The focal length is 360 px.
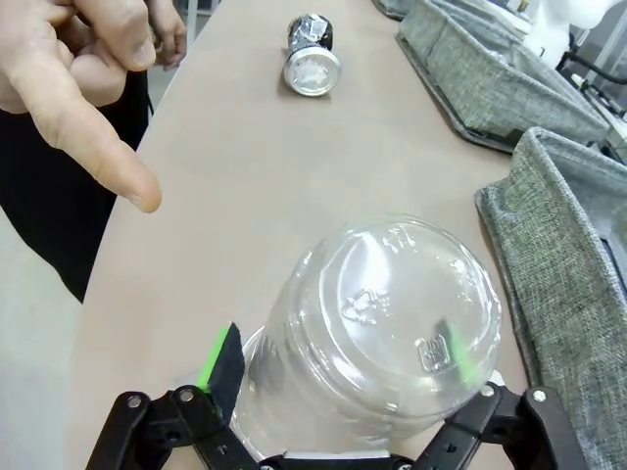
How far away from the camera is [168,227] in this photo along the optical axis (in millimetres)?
203

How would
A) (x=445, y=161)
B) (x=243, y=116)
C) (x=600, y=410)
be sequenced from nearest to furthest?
(x=600, y=410), (x=243, y=116), (x=445, y=161)

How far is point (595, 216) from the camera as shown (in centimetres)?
30.7

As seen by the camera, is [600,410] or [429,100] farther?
[429,100]

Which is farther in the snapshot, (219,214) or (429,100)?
(429,100)

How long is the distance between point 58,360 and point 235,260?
1.069 metres

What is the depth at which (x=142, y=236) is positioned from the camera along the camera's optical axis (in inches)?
7.66

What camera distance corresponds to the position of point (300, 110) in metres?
0.300

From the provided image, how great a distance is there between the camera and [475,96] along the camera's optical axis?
12.19 inches

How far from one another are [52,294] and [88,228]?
2.598 ft

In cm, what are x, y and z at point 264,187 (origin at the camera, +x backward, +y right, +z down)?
(-23.8, -3.7, -3.6)

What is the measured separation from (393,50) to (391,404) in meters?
0.479

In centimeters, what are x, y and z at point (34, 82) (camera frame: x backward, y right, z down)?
(-9.2, -10.5, -5.9)

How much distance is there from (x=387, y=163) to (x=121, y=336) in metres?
0.231

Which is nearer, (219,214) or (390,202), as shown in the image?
(219,214)

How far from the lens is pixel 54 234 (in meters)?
0.410

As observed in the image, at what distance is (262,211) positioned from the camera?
0.741 feet

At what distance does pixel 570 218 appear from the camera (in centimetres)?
18.1

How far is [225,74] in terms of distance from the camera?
0.313 meters

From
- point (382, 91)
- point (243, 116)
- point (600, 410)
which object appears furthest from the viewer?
point (382, 91)

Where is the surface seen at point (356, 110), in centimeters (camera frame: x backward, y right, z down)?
(-32.2, 3.6, -12.5)

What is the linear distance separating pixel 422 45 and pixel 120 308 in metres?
0.445

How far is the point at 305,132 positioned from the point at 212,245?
13.3 centimetres
